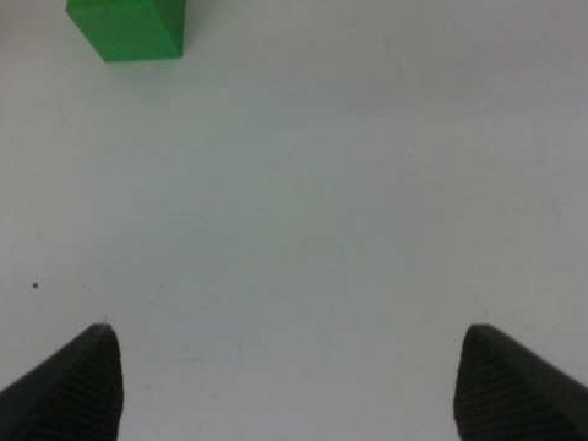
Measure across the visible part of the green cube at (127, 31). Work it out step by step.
True size ~ 6.0 cm
Opposite edges: (81, 31), (183, 31)
Size in the image = 183 - 81 = 102 px
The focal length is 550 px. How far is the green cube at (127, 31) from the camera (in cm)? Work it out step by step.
Distance from the camera = focal length * true size / size in the image = 550 * 6.0 / 102 = 32.4 cm
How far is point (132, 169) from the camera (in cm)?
32.9
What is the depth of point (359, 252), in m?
0.290
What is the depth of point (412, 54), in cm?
32.0
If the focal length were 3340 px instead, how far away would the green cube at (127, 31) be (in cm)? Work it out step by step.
Distance from the camera = focal length * true size / size in the image = 3340 * 6.0 / 102 = 196.5 cm
